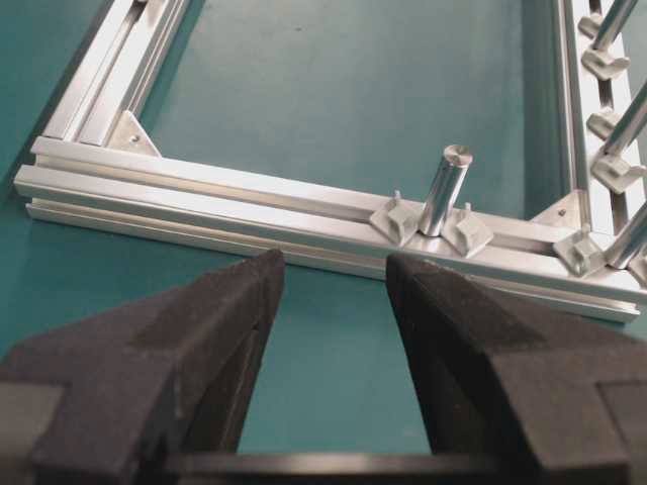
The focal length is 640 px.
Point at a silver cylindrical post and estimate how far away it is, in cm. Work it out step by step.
Location: (457, 157)
Opposite edges: (431, 185), (457, 196)
Size in the image = √((457 − 431)² + (196 − 185)²) = 28 px
Real size ≈ 1.2 cm
Distance = focal length × real size ÷ size in the image = 640 × 1.2 ÷ 28 = 27.4 cm
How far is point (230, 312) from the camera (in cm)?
9.9
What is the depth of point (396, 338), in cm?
30.5
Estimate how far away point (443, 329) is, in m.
0.10
